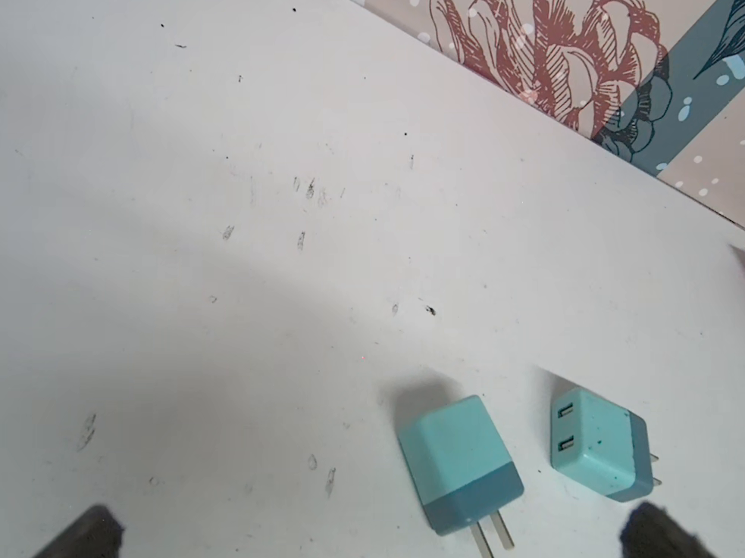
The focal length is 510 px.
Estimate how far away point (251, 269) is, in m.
0.262
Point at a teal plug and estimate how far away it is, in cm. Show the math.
Pixel: (464, 473)
Opposite edges: (421, 503), (513, 464)
Size in the image = √((513 − 421)² + (503 − 464)²) = 100 px
True size ≈ 4.4 cm
Depth = focal length × true size ÷ size in the image = 510 × 4.4 ÷ 100 = 22.4 cm
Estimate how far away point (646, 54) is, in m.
0.483
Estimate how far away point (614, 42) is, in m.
0.480
